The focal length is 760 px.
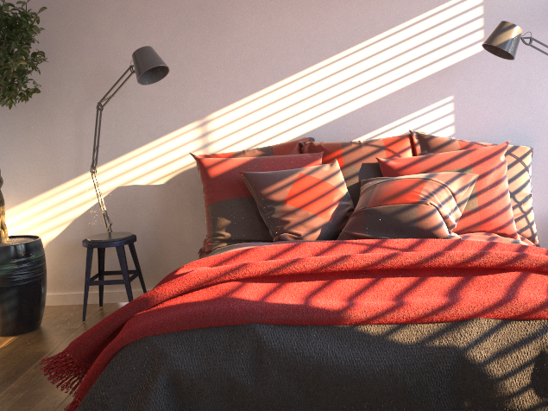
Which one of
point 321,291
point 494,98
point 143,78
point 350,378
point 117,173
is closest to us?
point 350,378

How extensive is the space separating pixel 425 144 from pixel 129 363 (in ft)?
8.14

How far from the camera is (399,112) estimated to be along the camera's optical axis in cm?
479

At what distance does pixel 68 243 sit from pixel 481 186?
8.91 feet

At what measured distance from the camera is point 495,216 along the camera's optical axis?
3997 mm

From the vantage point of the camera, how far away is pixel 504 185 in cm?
413

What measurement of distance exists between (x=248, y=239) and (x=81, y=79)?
1.69 m

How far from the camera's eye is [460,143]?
451 centimetres

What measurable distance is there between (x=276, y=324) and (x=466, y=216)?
1.65 m

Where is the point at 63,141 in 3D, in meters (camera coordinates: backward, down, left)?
(-5.03, -0.42, 1.38)

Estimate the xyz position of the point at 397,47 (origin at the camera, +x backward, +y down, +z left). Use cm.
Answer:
(-474, -97, -76)

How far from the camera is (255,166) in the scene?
4.38 m

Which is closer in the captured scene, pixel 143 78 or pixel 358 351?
pixel 358 351

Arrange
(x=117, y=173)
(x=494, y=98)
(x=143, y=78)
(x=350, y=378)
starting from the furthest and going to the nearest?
(x=117, y=173)
(x=494, y=98)
(x=143, y=78)
(x=350, y=378)

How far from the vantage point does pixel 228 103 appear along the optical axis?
192 inches

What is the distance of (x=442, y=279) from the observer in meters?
2.91

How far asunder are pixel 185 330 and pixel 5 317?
2058 millimetres

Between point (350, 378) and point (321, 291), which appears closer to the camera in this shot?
point (350, 378)

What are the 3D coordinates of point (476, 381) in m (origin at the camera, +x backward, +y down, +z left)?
(-2.58, 0.60, -0.69)

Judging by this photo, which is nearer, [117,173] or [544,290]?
[544,290]

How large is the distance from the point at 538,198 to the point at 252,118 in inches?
73.8

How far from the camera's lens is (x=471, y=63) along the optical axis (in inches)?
185

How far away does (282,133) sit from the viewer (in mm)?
4880
